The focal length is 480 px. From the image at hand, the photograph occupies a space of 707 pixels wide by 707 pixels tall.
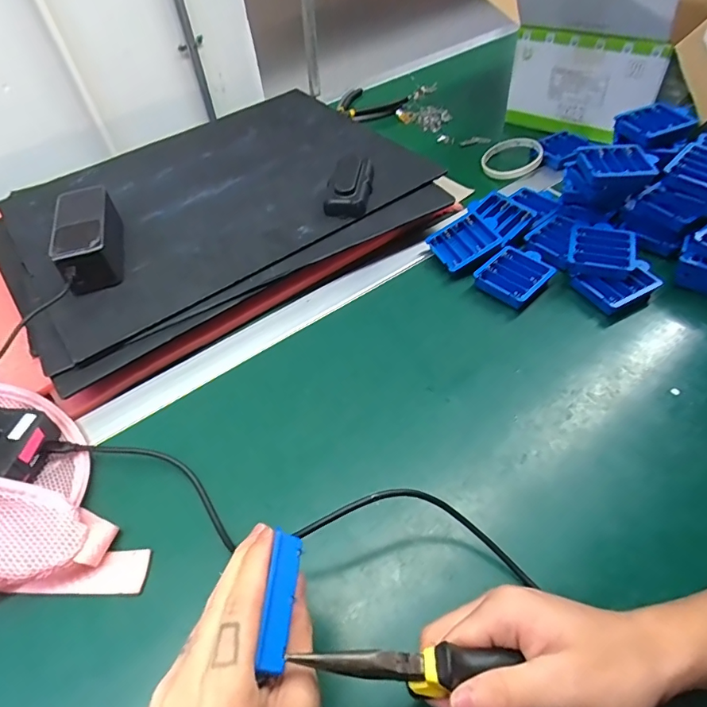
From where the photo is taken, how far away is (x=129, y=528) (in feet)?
1.26

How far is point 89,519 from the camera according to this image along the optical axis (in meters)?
0.39

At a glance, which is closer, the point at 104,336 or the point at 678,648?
the point at 678,648

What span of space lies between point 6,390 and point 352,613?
1.234 ft

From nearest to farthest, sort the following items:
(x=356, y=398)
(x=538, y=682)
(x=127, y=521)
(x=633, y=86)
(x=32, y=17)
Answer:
(x=538, y=682)
(x=127, y=521)
(x=356, y=398)
(x=633, y=86)
(x=32, y=17)

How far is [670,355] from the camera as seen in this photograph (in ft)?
1.44

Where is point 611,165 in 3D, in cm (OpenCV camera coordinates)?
(28.1, -20.5, 51.8)

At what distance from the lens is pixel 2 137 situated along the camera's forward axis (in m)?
0.85

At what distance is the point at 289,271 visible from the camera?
520 millimetres

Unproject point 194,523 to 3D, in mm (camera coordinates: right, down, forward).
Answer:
(-127, 136, 381)

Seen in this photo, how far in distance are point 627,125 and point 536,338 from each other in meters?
0.29

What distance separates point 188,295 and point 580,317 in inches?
15.89

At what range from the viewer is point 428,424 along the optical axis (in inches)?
16.86

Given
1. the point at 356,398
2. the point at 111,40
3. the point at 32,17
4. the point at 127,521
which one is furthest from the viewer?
the point at 111,40

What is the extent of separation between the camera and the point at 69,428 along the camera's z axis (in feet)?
1.43

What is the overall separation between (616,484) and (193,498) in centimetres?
34.0

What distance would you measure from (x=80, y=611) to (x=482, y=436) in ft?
1.11

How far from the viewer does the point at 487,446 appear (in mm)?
410

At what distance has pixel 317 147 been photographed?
25.49 inches

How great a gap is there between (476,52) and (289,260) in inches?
22.72

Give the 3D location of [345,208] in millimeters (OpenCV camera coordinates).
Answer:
(-9, -168, 550)

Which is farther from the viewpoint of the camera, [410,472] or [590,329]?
[590,329]

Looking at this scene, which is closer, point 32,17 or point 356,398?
point 356,398
